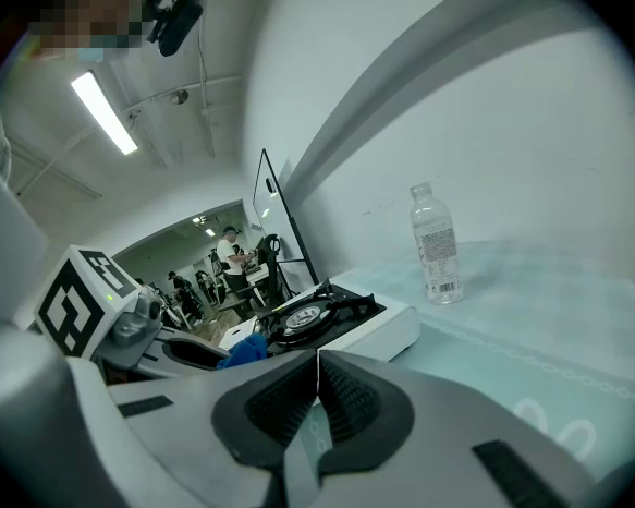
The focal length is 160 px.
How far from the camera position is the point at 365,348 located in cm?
17.3

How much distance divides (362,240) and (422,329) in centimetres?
85.7

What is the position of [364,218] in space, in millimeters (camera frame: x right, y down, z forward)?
(282, -217, 967)

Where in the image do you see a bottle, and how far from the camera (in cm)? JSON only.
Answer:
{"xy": [436, 248], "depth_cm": 25.1}

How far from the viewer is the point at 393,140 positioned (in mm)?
614

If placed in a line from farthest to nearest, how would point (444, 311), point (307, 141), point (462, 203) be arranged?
point (307, 141)
point (462, 203)
point (444, 311)

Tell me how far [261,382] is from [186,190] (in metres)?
3.467

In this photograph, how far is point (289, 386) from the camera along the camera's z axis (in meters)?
0.066

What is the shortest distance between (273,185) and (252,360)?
1.225 metres

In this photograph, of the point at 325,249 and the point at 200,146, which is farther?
the point at 200,146

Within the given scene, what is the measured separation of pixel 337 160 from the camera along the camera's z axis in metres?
0.964

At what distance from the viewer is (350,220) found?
42.94 inches

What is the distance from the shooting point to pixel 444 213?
23.7cm

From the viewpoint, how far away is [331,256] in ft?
4.900

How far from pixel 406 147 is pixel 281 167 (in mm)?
1049

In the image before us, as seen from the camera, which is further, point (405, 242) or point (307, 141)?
point (307, 141)

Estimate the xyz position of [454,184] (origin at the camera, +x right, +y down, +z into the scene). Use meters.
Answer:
(0.502, -0.266, 0.480)

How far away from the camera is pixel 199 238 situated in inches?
163.82
